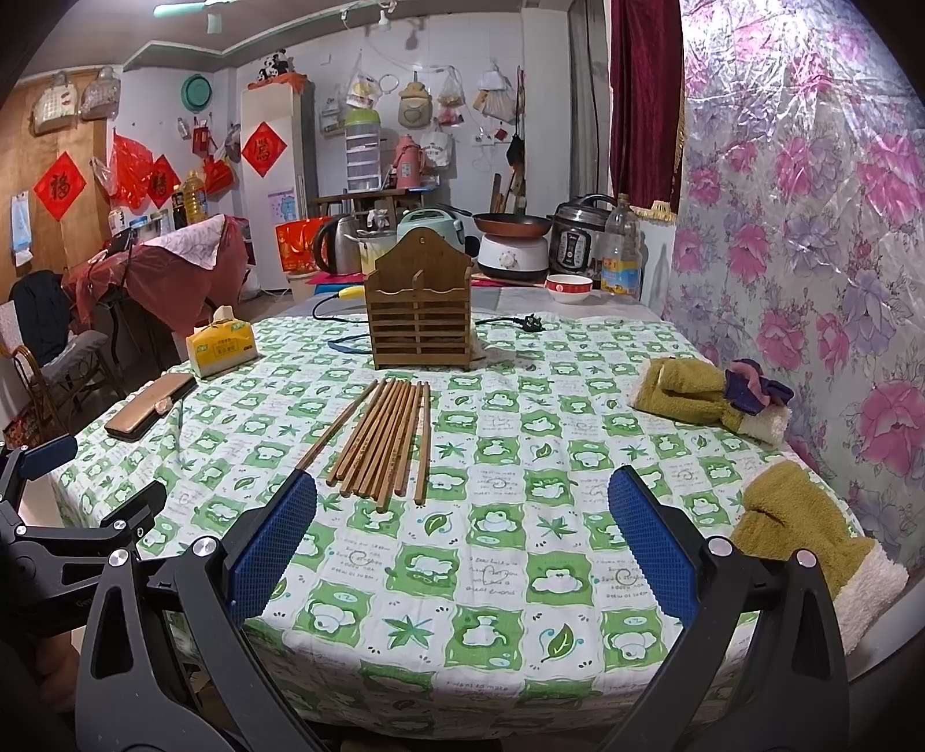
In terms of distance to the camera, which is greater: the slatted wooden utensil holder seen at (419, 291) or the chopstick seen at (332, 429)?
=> I think the slatted wooden utensil holder.
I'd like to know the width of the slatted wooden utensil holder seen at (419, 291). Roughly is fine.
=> Looks like 144 millimeters.
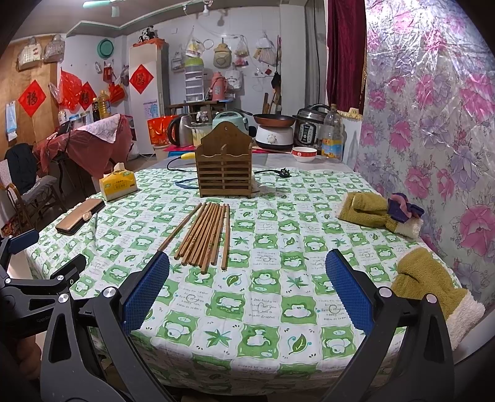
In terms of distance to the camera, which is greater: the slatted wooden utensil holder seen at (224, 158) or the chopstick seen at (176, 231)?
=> I think the slatted wooden utensil holder.
